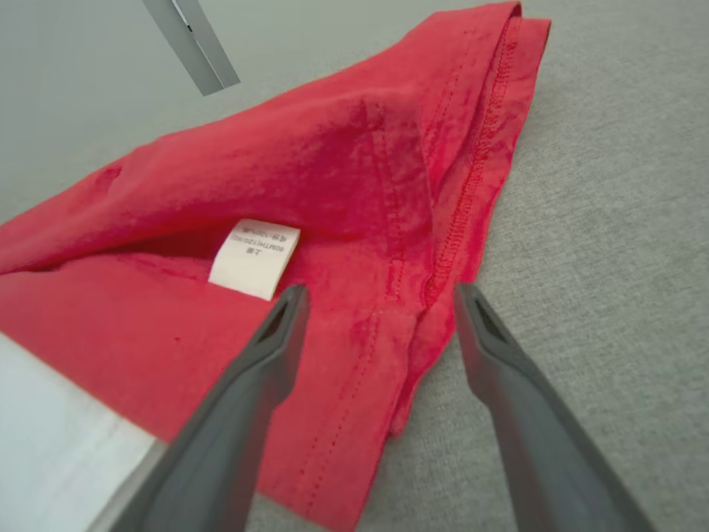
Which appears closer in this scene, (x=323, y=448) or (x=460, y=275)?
(x=323, y=448)

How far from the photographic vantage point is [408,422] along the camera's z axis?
11.4 cm

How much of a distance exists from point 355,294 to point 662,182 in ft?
0.413

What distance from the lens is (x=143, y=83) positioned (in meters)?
0.636

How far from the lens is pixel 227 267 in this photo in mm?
144

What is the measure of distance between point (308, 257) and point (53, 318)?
9.2 centimetres

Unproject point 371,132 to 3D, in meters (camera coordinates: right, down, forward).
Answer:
(0.006, -0.045, 0.122)

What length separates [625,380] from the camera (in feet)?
0.333

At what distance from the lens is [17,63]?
0.588 meters

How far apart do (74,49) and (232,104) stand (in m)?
0.501

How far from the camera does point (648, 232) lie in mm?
124

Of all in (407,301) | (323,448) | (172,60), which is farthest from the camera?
(172,60)

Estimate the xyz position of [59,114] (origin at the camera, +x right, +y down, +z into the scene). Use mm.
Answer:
(-533, -275, 657)

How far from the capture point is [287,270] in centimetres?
14.9

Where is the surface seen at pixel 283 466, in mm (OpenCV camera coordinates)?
(-20, 56, 101)

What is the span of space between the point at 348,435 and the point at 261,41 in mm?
669

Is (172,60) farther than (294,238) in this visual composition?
Yes

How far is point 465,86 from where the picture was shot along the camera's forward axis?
0.156 meters

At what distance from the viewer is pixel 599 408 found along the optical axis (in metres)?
0.100

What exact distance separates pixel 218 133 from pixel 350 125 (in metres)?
0.059

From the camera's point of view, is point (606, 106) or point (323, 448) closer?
point (323, 448)

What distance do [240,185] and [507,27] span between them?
0.459 ft

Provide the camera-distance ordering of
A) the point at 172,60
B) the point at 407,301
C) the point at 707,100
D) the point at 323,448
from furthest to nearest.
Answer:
1. the point at 172,60
2. the point at 707,100
3. the point at 407,301
4. the point at 323,448
